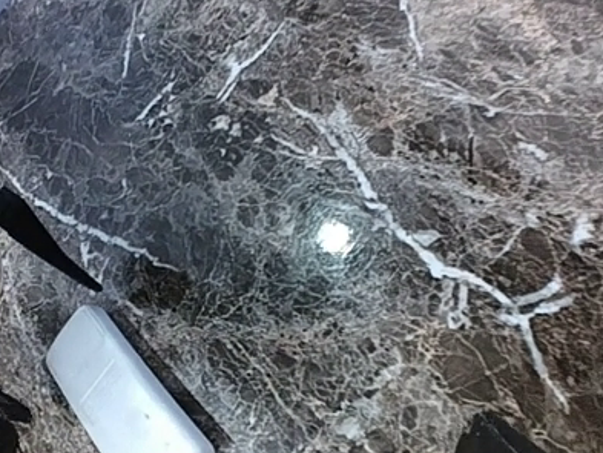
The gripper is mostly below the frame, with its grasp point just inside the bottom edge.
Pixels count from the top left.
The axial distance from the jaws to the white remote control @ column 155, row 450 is 9.8 centimetres.
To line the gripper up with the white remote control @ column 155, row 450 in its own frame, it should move 4.3 centimetres to the left and 14.0 centimetres down.
